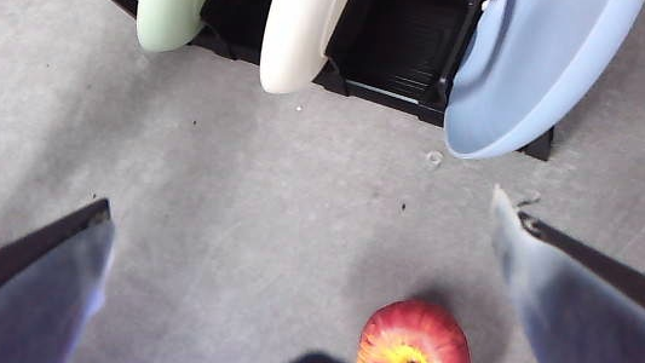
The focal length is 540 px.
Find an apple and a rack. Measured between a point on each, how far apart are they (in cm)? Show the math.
Apple: at (413, 353), depth ≈ 32.9 cm
Rack: at (403, 39), depth ≈ 46.4 cm
Difference across the image ≈ 20.8 cm
Depth difference = 46.4 − 32.9 = 13.5 cm
Distance = √(difference across the image² + depth difference²) = √(20.8² + 13.5²) = 24.8 cm
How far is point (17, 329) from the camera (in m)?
0.088
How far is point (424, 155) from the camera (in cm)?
43.1
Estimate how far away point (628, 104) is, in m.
0.392
